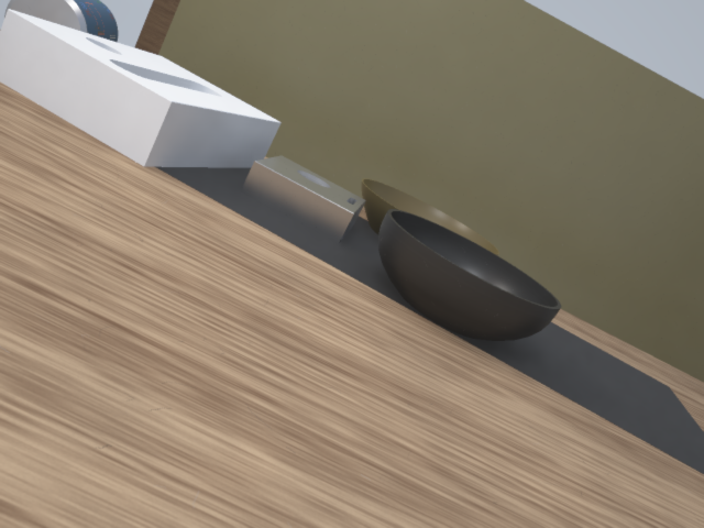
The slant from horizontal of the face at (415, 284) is 55°.
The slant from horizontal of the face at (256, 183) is 90°.
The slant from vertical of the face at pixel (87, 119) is 0°.
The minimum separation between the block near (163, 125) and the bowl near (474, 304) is 0.149 m.
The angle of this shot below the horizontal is 14°.
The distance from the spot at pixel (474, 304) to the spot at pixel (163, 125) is 0.232 m.
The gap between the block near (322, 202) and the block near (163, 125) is 0.026 m.
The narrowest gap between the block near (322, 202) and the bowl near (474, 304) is 0.030 m.
